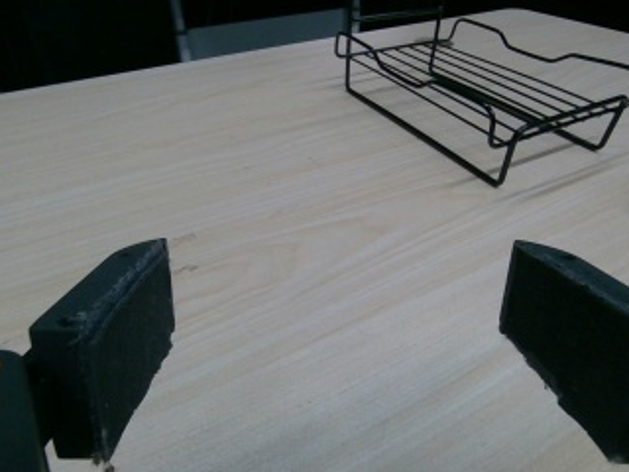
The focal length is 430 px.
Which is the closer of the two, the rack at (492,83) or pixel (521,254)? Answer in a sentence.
Looking at the rack at (492,83) and pixel (521,254), what sits nearer the lens is pixel (521,254).
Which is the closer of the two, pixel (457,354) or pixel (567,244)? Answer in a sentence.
Looking at pixel (457,354) and pixel (567,244), what sits nearer the lens is pixel (457,354).
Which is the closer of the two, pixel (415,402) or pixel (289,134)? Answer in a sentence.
Looking at pixel (415,402) and pixel (289,134), what sits nearer the lens is pixel (415,402).
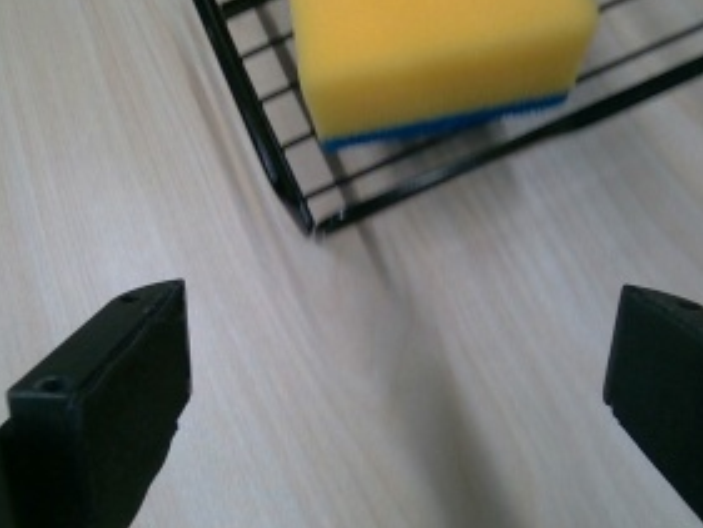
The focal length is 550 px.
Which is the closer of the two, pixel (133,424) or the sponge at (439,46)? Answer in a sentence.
Looking at pixel (133,424) and the sponge at (439,46), what sits nearer the lens is pixel (133,424).
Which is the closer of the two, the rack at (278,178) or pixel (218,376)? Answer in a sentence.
Looking at the rack at (278,178) and pixel (218,376), what sits nearer the lens is the rack at (278,178).
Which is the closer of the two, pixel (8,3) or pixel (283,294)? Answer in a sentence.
Looking at pixel (8,3) and pixel (283,294), what sits nearer the lens is pixel (283,294).
